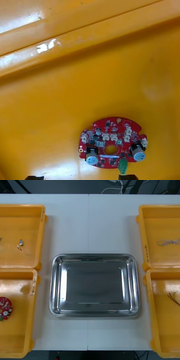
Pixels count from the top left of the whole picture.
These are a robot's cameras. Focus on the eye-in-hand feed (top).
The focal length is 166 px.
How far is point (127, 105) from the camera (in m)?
0.220
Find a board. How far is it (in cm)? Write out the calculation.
Pixel: (111, 143)
Endpoints: (80, 134), (145, 151)
Span in the image = √((145 − 80)² + (151 − 134)²) = 67 px
Physical span ≈ 8.8 cm
Distance from the camera = focal length × physical span ÷ span in the image = 166 × 8.8 ÷ 67 = 21.8 cm
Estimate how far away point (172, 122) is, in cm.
23.1
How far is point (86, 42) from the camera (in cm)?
13.3
